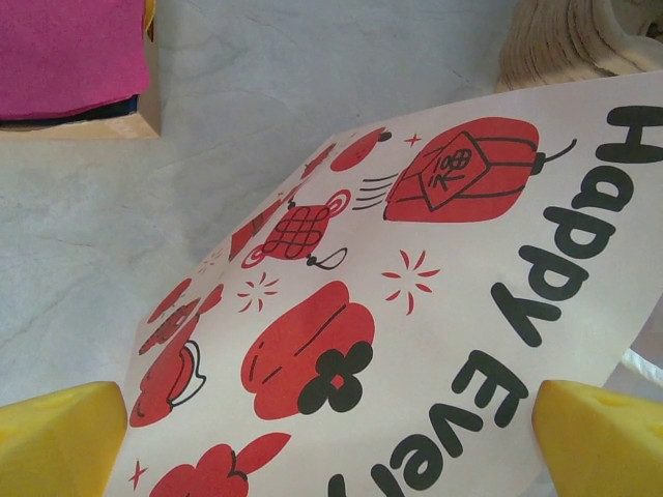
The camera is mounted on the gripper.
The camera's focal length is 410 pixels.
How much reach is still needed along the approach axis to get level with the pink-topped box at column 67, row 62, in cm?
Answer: 23.4 centimetres
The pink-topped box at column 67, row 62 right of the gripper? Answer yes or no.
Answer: no
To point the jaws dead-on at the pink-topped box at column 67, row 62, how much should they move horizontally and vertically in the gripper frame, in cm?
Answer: left 17.5 centimetres, then up 6.7 centimetres
